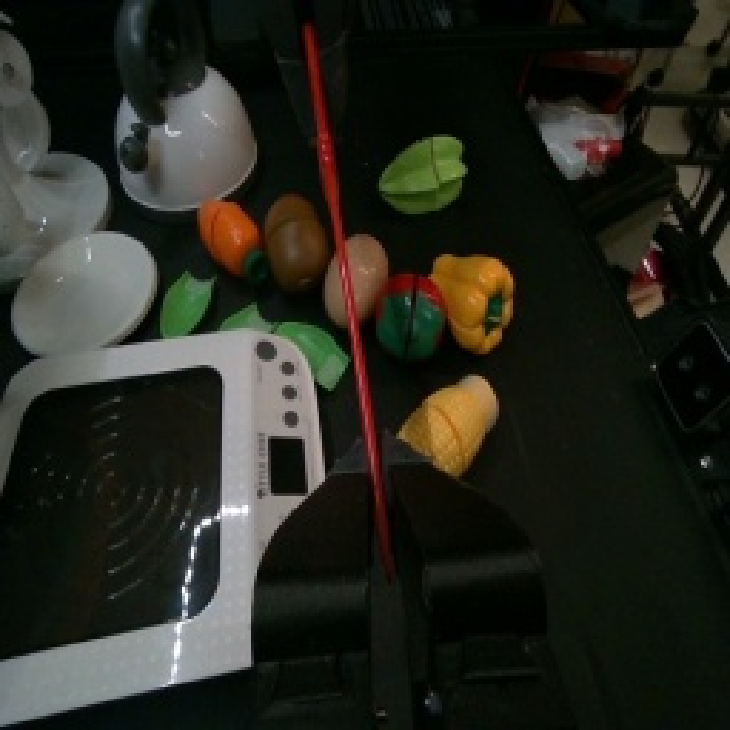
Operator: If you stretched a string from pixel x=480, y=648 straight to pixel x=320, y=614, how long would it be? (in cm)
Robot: 2.5 centimeters.
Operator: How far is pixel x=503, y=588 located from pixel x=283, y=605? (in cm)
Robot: 3.5 centimeters.
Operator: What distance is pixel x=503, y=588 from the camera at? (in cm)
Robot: 7.0 centimeters.
